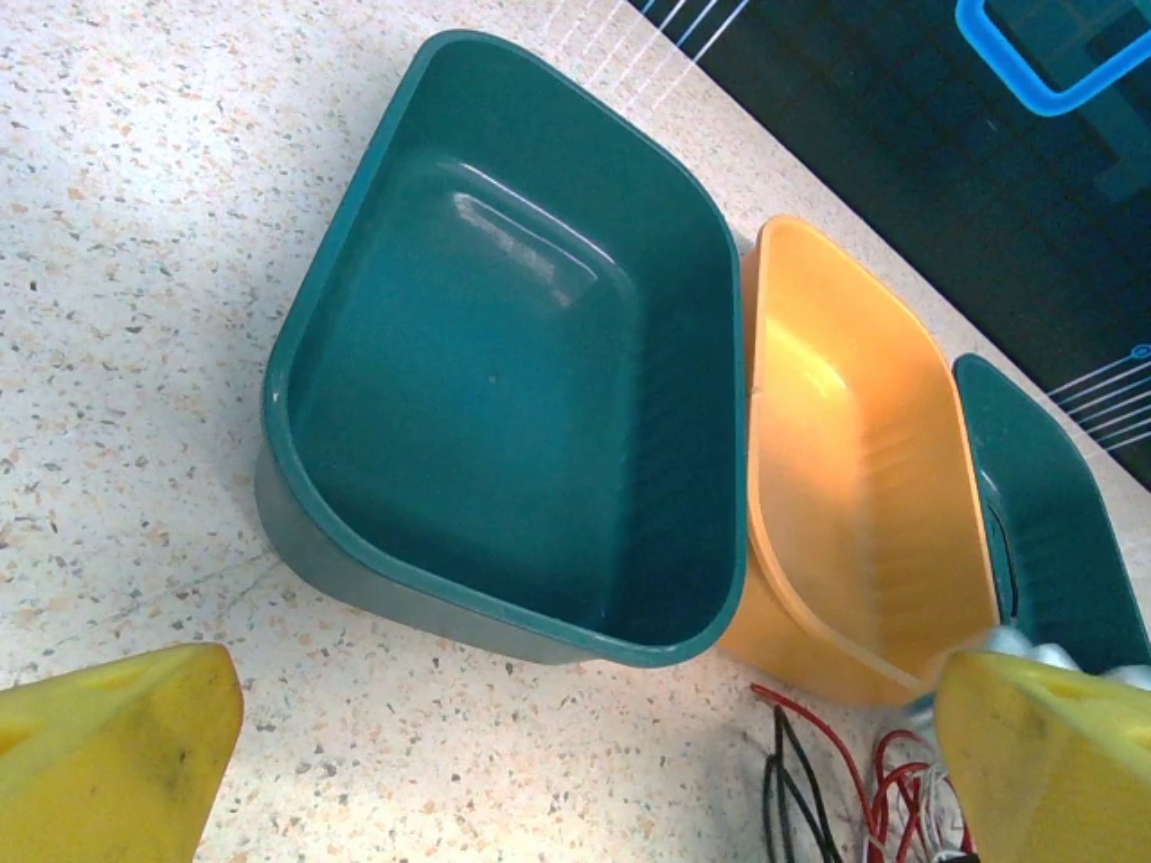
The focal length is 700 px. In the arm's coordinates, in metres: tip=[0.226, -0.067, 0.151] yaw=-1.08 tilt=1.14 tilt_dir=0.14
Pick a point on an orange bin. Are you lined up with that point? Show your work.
Orange bin: pixel (869, 585)
Where the gripper would land if it went straight down: (283, 771)
Offset right in the picture: about 0.282 m
Offset up in the picture: about 0.109 m
Picture right, in the arm's axes = (cos(yaw), sin(yaw)) = (cos(-1.08), sin(-1.08)) = (0.471, -0.882)
Picture up, in the arm's axes = (-sin(yaw), cos(yaw)) = (0.882, 0.471)
Move = offset right * picture right + offset up * picture up = 0.282 * (0.471, -0.882) + 0.109 * (0.882, 0.471) = (0.229, -0.197) m
New position = tip + move = (0.226, -0.067) + (0.229, -0.197) = (0.455, -0.264) m
Distance to move = sqrt(0.229^2 + (-0.197)^2) = 0.302 m
Lined up (within 0.02 m)? 0.302 >= 0.02, so no
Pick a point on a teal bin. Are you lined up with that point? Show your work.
Teal bin: pixel (500, 462)
Where the gripper would land if it went straight down: (283, 771)
Offset right in the picture: about 0.058 m
Offset up in the picture: about 0.115 m
Picture right, in the arm's axes = (cos(yaw), sin(yaw)) = (cos(-1.08), sin(-1.08)) = (0.471, -0.882)
Picture up, in the arm's axes = (-sin(yaw), cos(yaw)) = (0.882, 0.471)
Move = offset right * picture right + offset up * picture up = 0.058 * (0.471, -0.882) + 0.115 * (0.882, 0.471) = (0.129, 0.003) m
New position = tip + move = (0.226, -0.067) + (0.129, 0.003) = (0.355, -0.064) m
Distance to move = sqrt(0.129^2 + 0.003^2) = 0.129 m
Lined up (within 0.02 m)? 0.129 >= 0.02, so no
